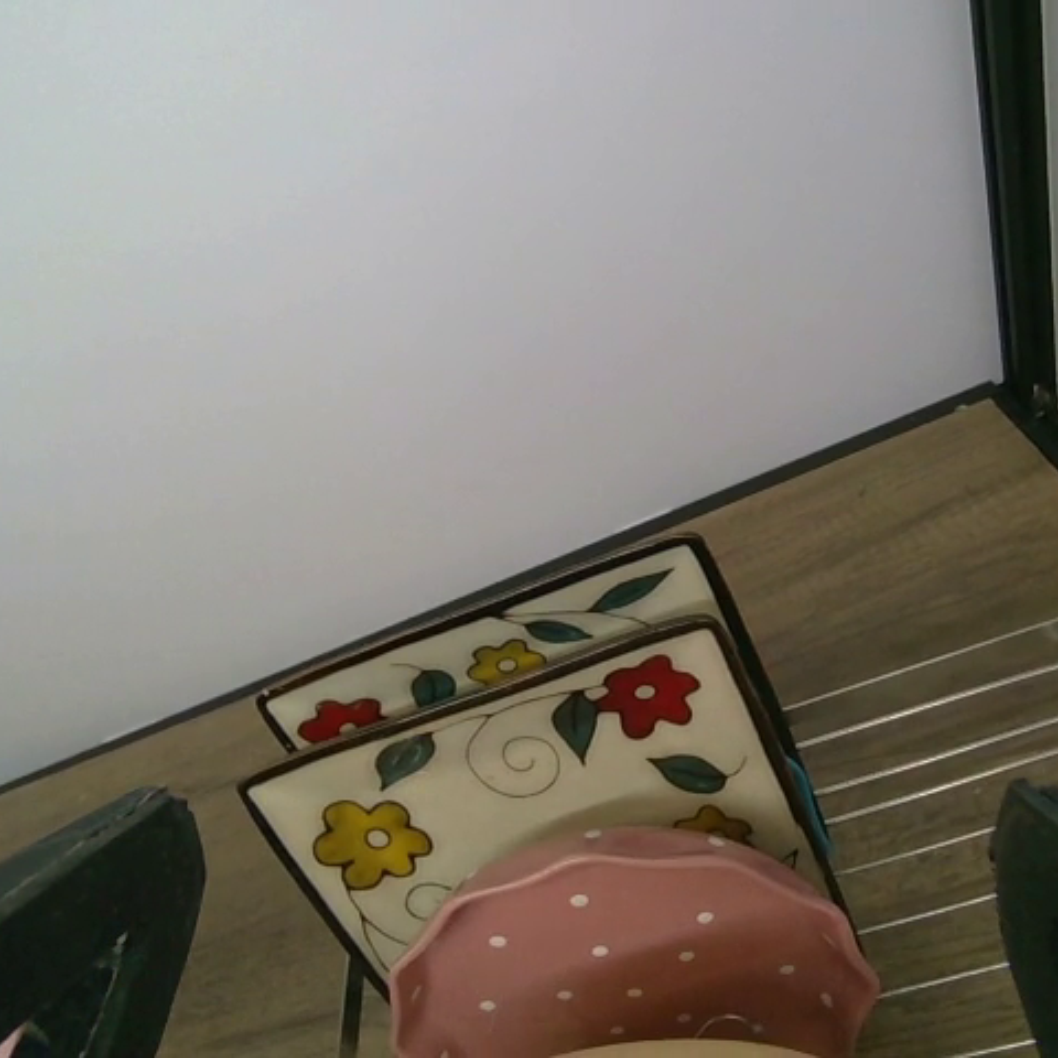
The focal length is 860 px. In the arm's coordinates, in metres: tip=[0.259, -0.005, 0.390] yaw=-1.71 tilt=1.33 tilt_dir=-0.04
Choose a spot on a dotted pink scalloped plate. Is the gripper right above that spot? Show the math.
Dotted pink scalloped plate: pixel (624, 935)
Where the gripper would land: below the picture
Offset right in the picture: about -0.082 m
Offset up in the picture: about 0.103 m
Picture right, in the arm's axes = (cos(yaw), sin(yaw)) = (cos(-1.71), sin(-1.71)) = (-0.139, -0.990)
Picture up, in the arm's axes = (-sin(yaw), cos(yaw)) = (0.990, -0.139)
Move = offset right * picture right + offset up * picture up = -0.082 * (-0.139, -0.990) + 0.103 * (0.990, -0.139) = (0.113, 0.067) m
Target = tip + move = (0.259, -0.005) + (0.113, 0.067) = (0.372, 0.062) m
Length of the move = sqrt(0.113^2 + 0.067^2) = 0.131 m
Lined up (within 0.02 m)? 0.131 >= 0.02, so no
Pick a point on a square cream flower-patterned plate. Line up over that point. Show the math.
Square cream flower-patterned plate: pixel (640, 732)
Where the gripper would land: below the picture
Offset right in the picture: about -0.055 m
Offset up in the picture: about 0.156 m
Picture right, in the arm's axes = (cos(yaw), sin(yaw)) = (cos(-1.71), sin(-1.71)) = (-0.139, -0.990)
Picture up, in the arm's axes = (-sin(yaw), cos(yaw)) = (0.990, -0.139)
Move = offset right * picture right + offset up * picture up = -0.055 * (-0.139, -0.990) + 0.156 * (0.990, -0.139) = (0.162, 0.033) m
Target = tip + move = (0.259, -0.005) + (0.162, 0.033) = (0.421, 0.028) m
Length of the move = sqrt(0.162^2 + 0.033^2) = 0.165 m
Lined up already (within 0.02 m)? 0.165 >= 0.02, so no
